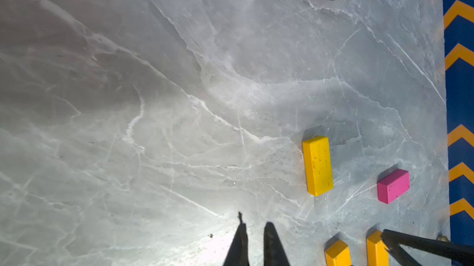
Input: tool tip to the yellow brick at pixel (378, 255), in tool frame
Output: Approximately 0.177 metres right, 0.206 metres down and 0.114 metres forward.
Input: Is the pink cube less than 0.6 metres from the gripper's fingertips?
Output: Yes
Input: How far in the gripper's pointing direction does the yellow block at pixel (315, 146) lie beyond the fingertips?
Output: Approximately 0.125 metres.
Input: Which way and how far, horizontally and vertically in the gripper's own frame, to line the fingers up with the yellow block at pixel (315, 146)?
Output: To line the gripper up with the yellow block at pixel (315, 146) in its own frame, it should move 0.065 metres right and 0.035 metres down.
